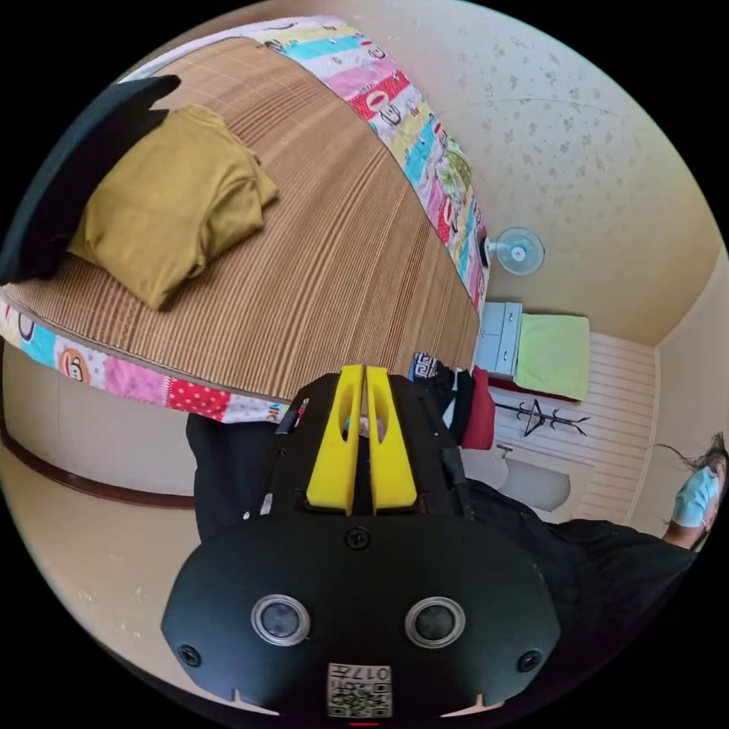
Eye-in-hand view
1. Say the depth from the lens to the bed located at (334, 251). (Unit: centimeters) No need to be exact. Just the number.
48
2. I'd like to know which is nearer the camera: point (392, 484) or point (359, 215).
point (392, 484)
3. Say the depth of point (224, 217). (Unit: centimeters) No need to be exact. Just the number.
25
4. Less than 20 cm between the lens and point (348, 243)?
nope
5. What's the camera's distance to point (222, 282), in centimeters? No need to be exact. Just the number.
32
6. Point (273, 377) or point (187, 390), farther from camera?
point (273, 377)
